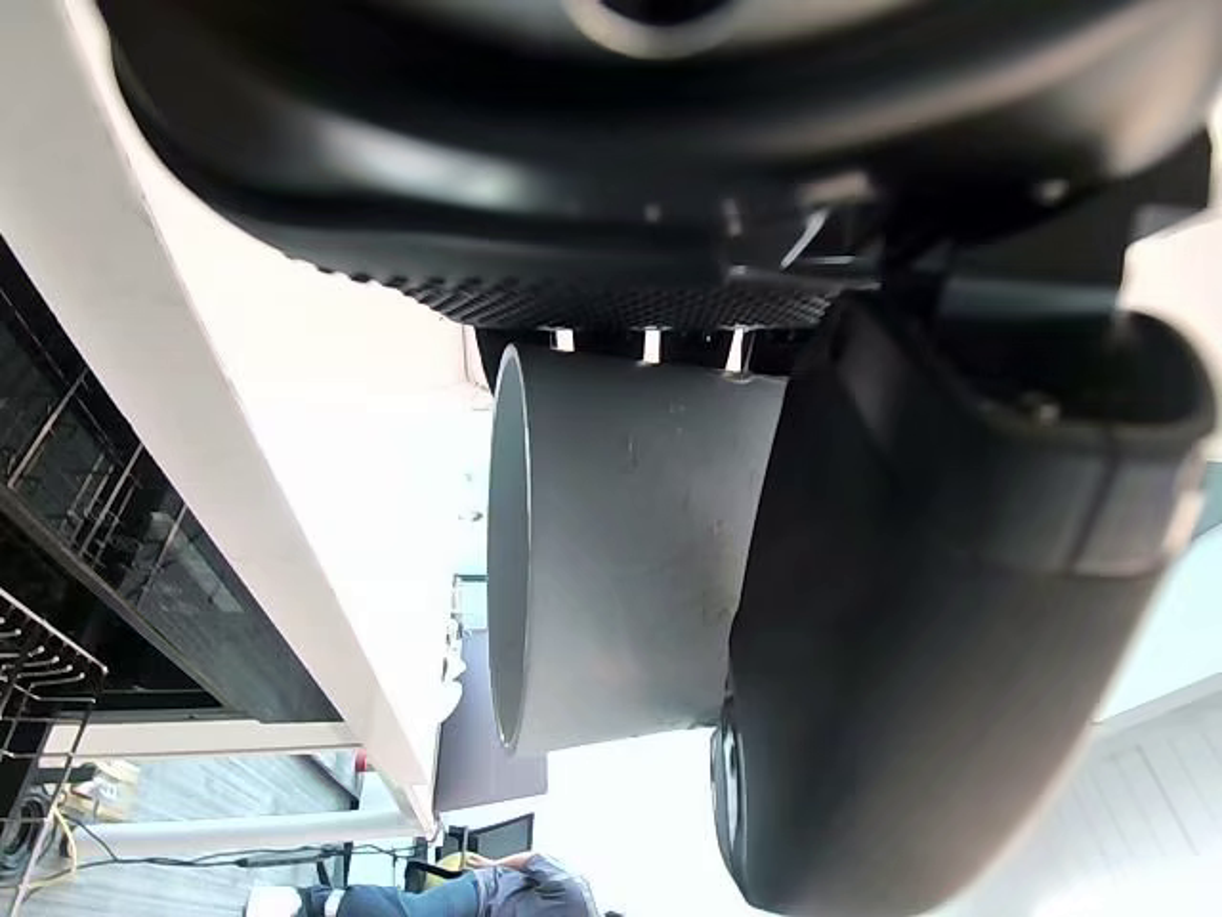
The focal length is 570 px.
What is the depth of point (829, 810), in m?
0.062
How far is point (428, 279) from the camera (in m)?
0.060
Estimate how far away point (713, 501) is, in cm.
8.9
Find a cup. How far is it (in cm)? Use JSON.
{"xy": [634, 556], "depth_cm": 8.6}
